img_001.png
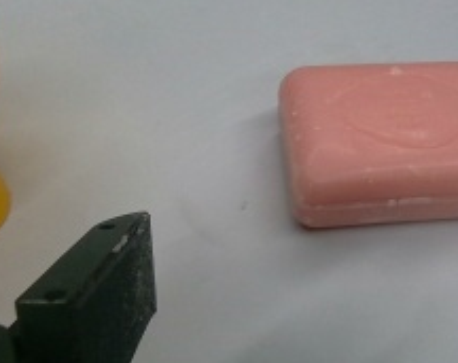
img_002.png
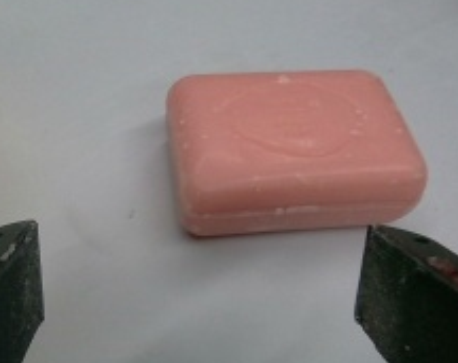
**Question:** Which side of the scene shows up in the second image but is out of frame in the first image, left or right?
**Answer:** right

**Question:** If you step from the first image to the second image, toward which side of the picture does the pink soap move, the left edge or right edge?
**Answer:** left edge

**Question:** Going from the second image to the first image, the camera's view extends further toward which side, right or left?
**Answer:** left

